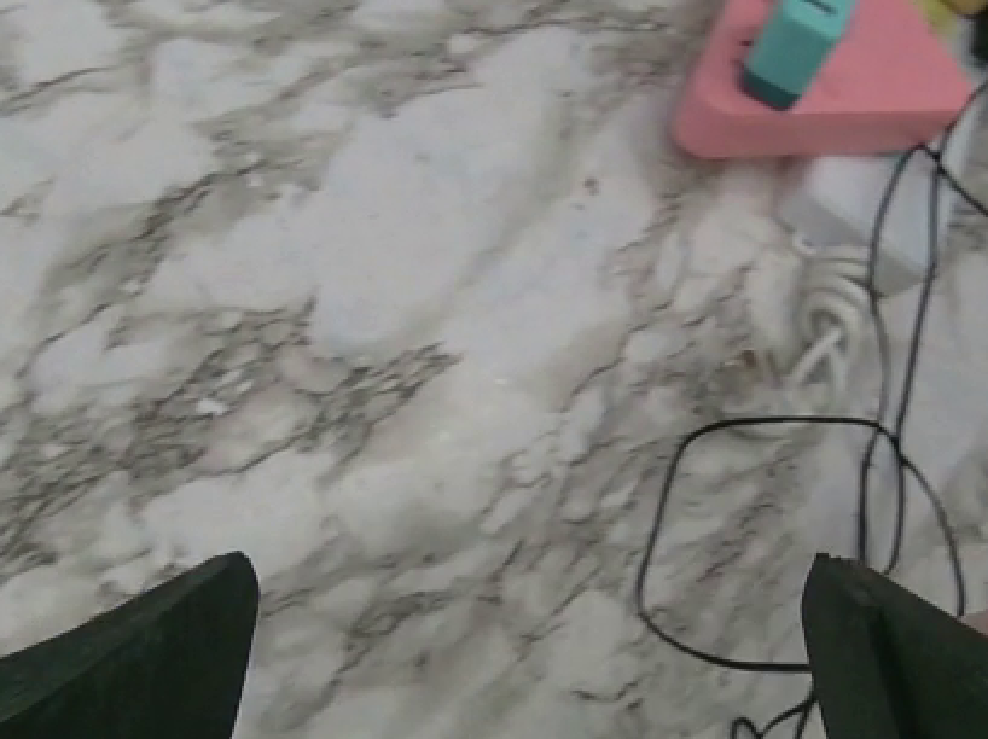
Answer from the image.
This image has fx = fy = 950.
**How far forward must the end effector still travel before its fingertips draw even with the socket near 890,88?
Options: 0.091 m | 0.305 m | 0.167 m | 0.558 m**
0.305 m

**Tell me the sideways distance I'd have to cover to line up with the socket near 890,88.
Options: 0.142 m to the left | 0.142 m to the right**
0.142 m to the right

